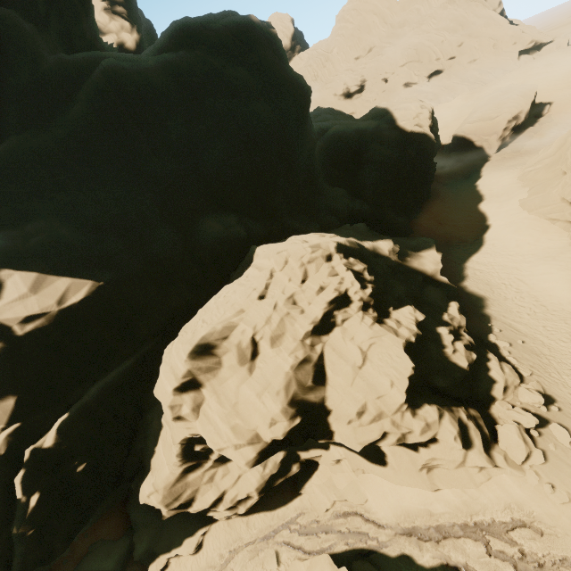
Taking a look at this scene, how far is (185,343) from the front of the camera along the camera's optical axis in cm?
1251

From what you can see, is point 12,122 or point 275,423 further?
point 12,122

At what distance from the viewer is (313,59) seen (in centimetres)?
7038

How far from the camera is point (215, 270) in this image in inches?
876

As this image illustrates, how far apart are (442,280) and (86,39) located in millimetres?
39493

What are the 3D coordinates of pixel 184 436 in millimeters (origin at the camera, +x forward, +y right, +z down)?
(13148, -4664, 6965)

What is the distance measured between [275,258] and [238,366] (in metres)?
5.95

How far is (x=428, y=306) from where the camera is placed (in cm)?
1884

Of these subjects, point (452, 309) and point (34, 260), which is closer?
point (34, 260)

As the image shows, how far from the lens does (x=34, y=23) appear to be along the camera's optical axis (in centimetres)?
2325

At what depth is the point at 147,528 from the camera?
17297mm

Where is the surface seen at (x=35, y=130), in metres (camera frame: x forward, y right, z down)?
(20.91, -18.33, -11.34)

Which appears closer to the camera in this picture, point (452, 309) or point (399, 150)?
point (452, 309)

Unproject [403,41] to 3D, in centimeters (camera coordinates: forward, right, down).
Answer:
(6072, 2514, -5190)

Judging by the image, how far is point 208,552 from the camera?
1598 centimetres

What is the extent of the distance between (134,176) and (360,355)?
21.4 m

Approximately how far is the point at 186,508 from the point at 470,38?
270ft

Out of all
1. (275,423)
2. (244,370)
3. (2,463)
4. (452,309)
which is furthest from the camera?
(452,309)

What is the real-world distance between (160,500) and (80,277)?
12503mm

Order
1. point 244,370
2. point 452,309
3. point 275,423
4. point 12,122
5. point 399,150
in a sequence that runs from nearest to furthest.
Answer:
point 275,423 < point 244,370 < point 452,309 < point 12,122 < point 399,150

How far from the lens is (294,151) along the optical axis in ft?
86.5

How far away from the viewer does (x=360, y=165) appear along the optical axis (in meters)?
34.9

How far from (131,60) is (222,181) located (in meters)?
13.5
